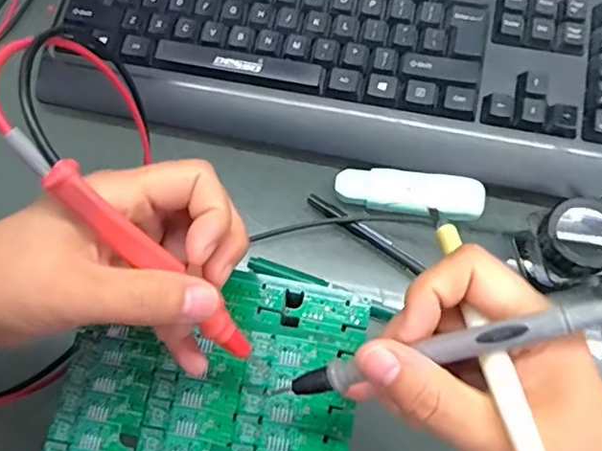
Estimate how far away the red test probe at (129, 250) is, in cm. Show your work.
Edges: (11, 129), (248, 356)
Physical span ≈ 13.0 cm
Span in pixels = √((248 - 11)² + (356 - 129)²) = 328 px
Focal length ≈ 550 px
Depth = focal length · physical span / span in pixels = 550 · 13.0 / 328 = 21.8 cm
